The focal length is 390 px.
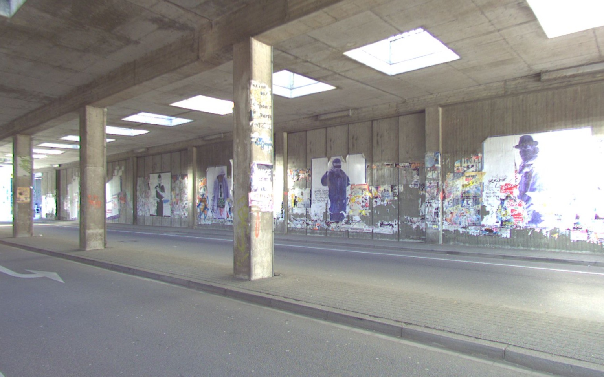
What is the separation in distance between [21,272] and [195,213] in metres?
13.6

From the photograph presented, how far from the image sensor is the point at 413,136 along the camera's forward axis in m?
13.7

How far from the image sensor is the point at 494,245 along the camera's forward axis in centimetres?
1182

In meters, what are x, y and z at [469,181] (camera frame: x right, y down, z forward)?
(5.30, -0.23, 12.37)

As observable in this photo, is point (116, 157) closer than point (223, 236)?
No

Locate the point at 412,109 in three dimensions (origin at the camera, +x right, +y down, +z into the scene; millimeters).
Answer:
(3813, -2646, 13480)

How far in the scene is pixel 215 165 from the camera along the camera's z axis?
2114cm

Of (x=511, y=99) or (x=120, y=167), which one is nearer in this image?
(x=511, y=99)

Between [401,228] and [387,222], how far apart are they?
24.1 inches

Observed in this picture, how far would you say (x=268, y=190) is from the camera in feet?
22.7

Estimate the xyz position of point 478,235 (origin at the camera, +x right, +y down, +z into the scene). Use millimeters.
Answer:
(5502, 1433, 12154)

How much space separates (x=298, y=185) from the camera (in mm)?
17129

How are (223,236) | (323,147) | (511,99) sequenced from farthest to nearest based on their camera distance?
(223,236) → (323,147) → (511,99)

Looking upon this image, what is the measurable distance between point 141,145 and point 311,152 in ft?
40.6

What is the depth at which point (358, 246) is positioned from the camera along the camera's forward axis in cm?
1349

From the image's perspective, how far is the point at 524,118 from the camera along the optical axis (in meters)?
11.4

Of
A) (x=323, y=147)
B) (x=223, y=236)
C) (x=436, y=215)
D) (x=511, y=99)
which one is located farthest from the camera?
(x=223, y=236)

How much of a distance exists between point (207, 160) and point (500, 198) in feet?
49.2

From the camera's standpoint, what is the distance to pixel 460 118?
12.6 metres

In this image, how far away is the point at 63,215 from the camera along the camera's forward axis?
3589 cm

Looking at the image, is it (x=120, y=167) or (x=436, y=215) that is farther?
(x=120, y=167)

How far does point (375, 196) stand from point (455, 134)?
3.59 metres

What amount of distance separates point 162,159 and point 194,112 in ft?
35.4
